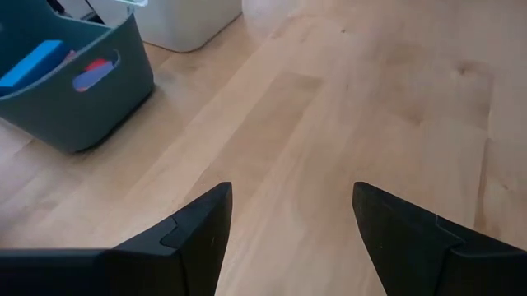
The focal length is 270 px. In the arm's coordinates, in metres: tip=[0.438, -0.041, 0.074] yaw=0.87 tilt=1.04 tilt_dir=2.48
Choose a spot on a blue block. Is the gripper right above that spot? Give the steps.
Blue block: pixel (46, 57)
Going straight down, the gripper lands at: (289, 258)
Error right in the image ~ -0.238 m
Error up in the image ~ 0.189 m
Image right, in the arm's axes = (cos(yaw), sin(yaw)) = (cos(0.87), sin(0.87)) = (0.645, 0.764)
Image up, in the arm's axes = (-sin(yaw), cos(yaw)) = (-0.764, 0.645)
Move = error right * image right + error up * image up = -0.238 * (0.645, 0.764) + 0.189 * (-0.764, 0.645) = (-0.298, -0.060) m
Goal = tip + move = (0.438, -0.041) + (-0.298, -0.060) = (0.140, -0.101) m
Distance to move = sqrt((-0.298)**2 + (-0.060)**2) = 0.304 m
Lined up (within 0.02 m)? 0.304 >= 0.02, so no
